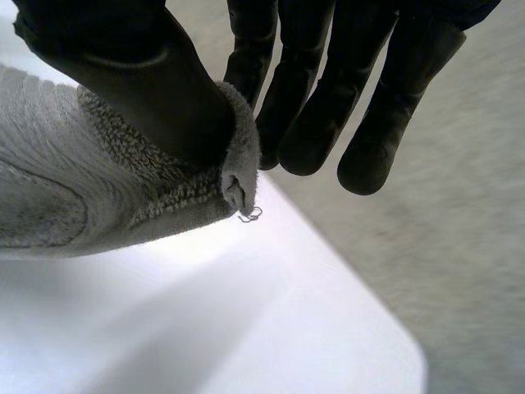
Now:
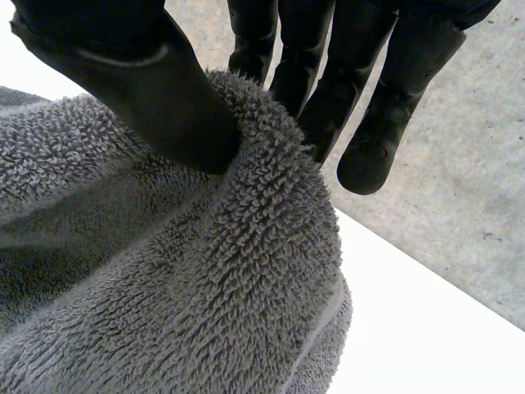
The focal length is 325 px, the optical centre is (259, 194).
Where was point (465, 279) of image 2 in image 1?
[358, 264]
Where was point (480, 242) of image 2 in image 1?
[376, 238]
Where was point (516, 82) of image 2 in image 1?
[434, 112]
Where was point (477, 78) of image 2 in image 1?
hidden
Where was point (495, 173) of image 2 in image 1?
[400, 185]
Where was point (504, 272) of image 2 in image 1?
[387, 266]
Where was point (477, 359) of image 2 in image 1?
[336, 325]
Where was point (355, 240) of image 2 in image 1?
[278, 214]
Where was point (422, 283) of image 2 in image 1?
[321, 261]
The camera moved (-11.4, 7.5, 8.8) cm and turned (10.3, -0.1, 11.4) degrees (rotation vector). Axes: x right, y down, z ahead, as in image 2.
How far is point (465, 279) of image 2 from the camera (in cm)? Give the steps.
In image 1: (358, 264)
Lens distortion: small
Corrected for the turn = (358, 264) rotated by (-10.3, 0.1, -11.4) degrees = (382, 305)
Shift in x = 382 - 465 = -83 px
Pixels from centre = 382 - 259 = 123 px
Depth = (focal length * move right - pixels from centre * move ahead) / shift = (325 * (-11.4) - 123 * 8.8) / (-83) = (-3705 - 1082.4) / (-83) = -4787.4 / (-83) = 57.7 cm
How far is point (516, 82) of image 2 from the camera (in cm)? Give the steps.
In image 1: (434, 112)
Lens distortion: small
Corrected for the turn = (434, 112) rotated by (-10.3, 0.1, -11.4) degrees = (415, 140)
Shift in x = 415 - 516 = -101 px
Pixels from centre = 415 - 259 = 156 px
Depth = (focal length * move right - pixels from centre * move ahead) / shift = (325 * (-11.4) - 156 * 8.8) / (-101) = (-3705 - 1372.8) / (-101) = -5077.8 / (-101) = 50.3 cm
